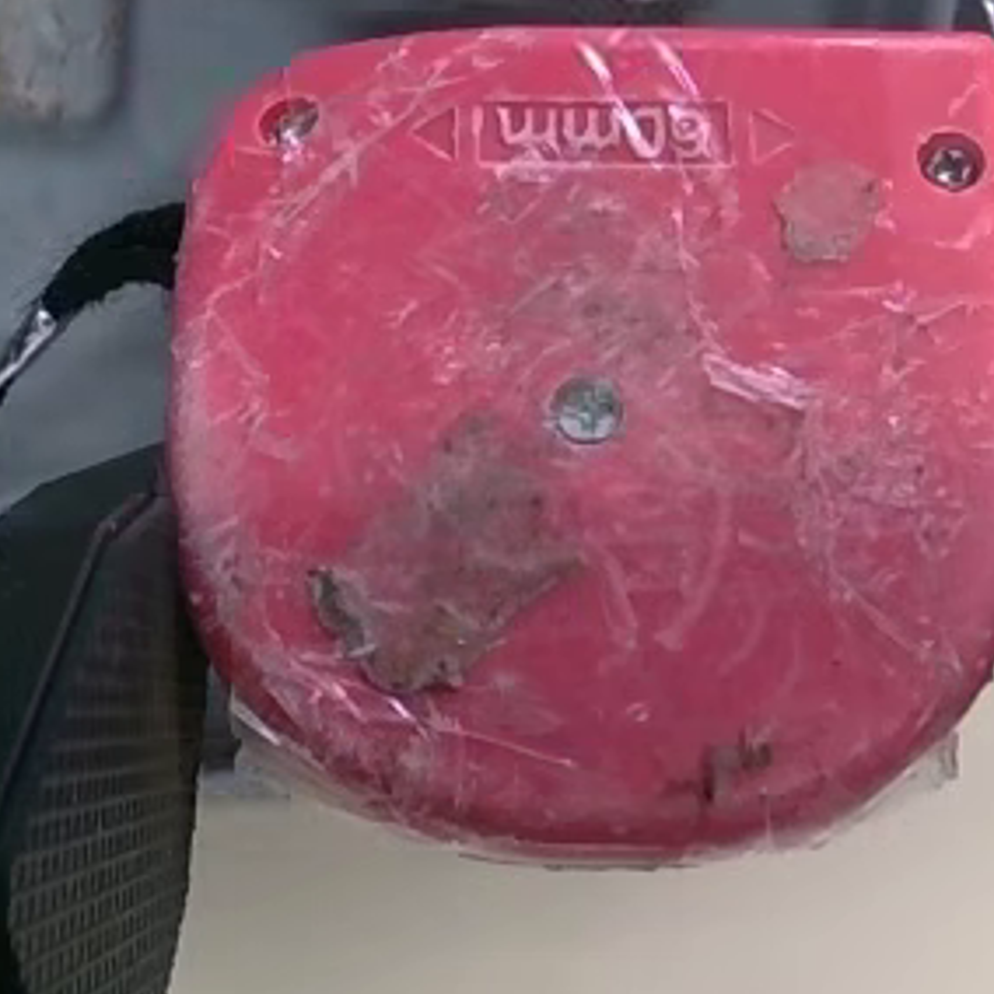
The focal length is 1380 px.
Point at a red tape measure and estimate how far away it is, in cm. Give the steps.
Location: (600, 470)
Edge pixels: (603, 29), (603, 859)
Apparent span = 859 - 29 = 830 px
Actual span ≈ 5.4 cm
Depth = focal length * actual span / apparent span = 1380 * 5.4 / 830 = 9.0 cm
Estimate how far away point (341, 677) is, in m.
0.084
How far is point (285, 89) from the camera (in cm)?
9.2
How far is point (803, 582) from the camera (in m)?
0.085
